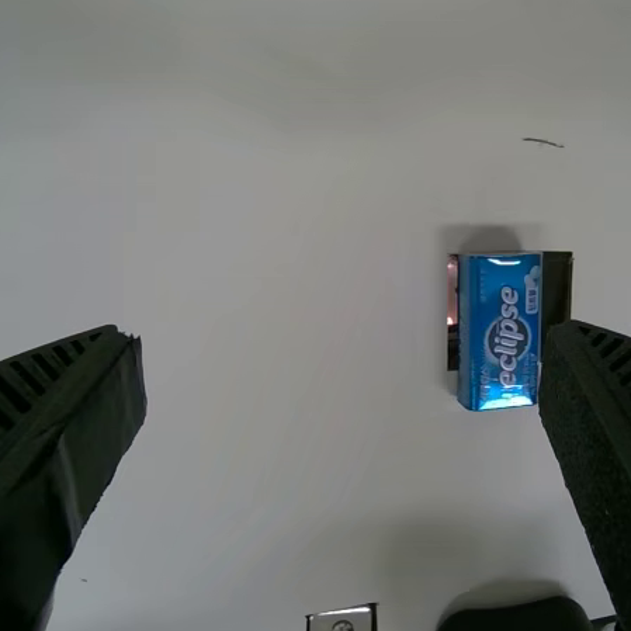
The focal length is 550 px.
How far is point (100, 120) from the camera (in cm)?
23.2
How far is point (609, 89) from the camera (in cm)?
28.8
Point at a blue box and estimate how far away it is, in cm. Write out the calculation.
Location: (499, 285)
Edge pixels: (500, 253), (500, 408)
Apparent span = 408 − 253 = 155 px
Physical span ≈ 7.6 cm
Depth = focal length × physical span ÷ apparent span = 550 × 7.6 ÷ 155 = 27.0 cm
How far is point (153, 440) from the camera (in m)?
0.26
